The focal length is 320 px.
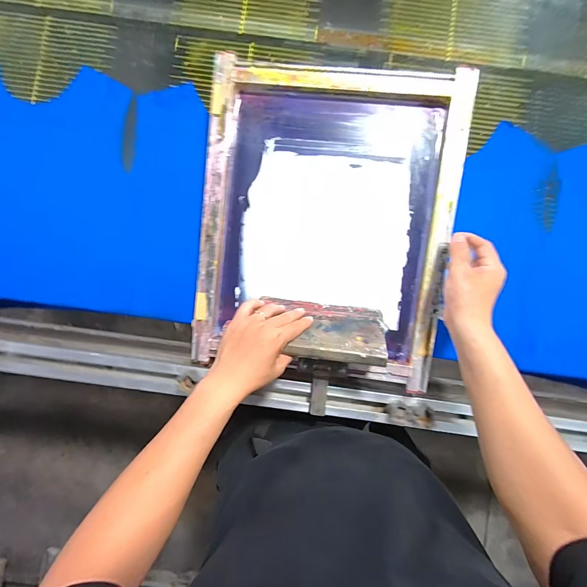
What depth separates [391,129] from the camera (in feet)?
1.709

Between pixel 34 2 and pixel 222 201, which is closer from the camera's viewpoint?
pixel 222 201

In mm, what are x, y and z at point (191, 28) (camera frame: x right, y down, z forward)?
(-197, -509, 617)

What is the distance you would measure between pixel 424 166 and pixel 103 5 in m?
0.693

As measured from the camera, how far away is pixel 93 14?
2.056ft

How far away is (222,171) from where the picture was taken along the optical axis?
522 mm

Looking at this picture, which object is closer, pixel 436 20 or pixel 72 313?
pixel 436 20

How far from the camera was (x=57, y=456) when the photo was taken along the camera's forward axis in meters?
1.380

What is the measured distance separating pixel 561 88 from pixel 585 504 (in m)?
0.680

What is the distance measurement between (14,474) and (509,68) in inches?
81.65

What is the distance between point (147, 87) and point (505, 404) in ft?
2.556

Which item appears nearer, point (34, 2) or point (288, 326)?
point (288, 326)

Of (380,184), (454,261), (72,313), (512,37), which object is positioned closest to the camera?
(454,261)

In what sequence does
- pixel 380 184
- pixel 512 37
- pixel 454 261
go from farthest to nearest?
pixel 512 37 → pixel 380 184 → pixel 454 261

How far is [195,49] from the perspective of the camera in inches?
24.11

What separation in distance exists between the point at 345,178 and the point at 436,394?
1.364 ft

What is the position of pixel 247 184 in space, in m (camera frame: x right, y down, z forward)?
(-0.079, -0.184, 0.542)

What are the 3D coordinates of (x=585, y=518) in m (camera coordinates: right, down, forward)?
(0.277, 0.214, 0.304)

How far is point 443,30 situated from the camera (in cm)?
60.9

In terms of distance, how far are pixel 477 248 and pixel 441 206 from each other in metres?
0.087

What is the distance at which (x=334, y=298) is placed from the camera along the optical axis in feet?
1.827

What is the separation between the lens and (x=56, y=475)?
137.2 centimetres

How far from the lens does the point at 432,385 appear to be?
590 millimetres
